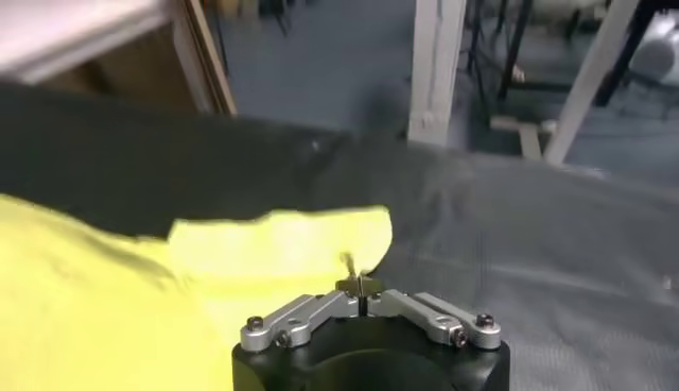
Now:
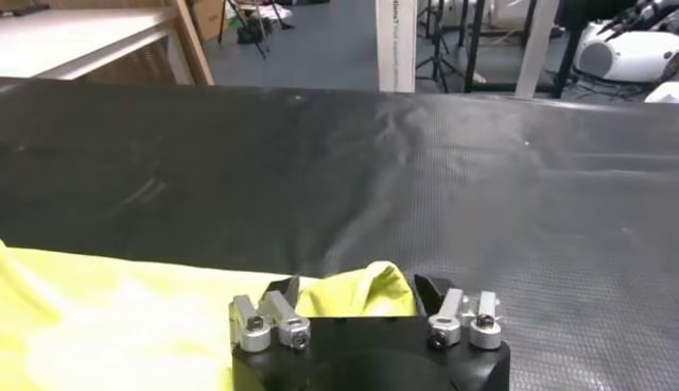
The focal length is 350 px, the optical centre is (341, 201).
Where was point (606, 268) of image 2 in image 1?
out of view
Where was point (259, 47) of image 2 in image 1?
[280, 21]
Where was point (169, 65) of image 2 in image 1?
[176, 55]
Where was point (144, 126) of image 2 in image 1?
[115, 185]
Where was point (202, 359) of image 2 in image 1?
out of view
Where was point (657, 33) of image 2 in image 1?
out of view
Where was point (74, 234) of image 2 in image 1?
out of view
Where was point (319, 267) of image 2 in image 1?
out of view
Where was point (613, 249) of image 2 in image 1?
out of view
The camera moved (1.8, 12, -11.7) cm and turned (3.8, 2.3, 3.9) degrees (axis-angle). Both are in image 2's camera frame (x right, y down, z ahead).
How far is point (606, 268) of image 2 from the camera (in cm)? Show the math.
In image 1: out of view, so can't triangulate
Depth by eye ~ 23.6 cm
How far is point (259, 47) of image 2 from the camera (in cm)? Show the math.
In image 1: (280, 21)
Lens distortion: small
With the camera's turn undone = (280, 21) rotated by (-3.8, -2.3, -3.9) degrees = (256, 53)
Shift in y = 53 - 47 = 6 px, too small to triangulate
Depth by eye ~ 330.2 cm
